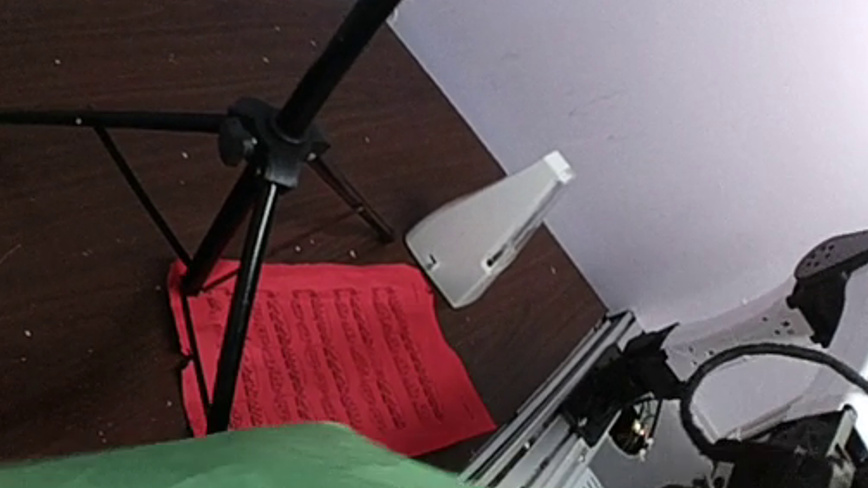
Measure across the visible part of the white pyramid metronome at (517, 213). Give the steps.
Physical size ≈ 20.0 cm
Endpoints: (426, 275), (571, 178)
Apparent size = √((571 − 426)² + (275 − 178)²) = 174 px
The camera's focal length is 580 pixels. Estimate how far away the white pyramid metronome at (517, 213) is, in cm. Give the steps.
Depth = focal length × physical size ÷ apparent size = 580 × 20.0 ÷ 174 = 66.7 cm
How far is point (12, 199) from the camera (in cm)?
39.5
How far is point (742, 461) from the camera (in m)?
0.20
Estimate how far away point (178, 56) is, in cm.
61.6
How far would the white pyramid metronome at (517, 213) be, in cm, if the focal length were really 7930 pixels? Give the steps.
Depth = focal length × physical size ÷ apparent size = 7930 × 20.0 ÷ 174 = 911.5 cm
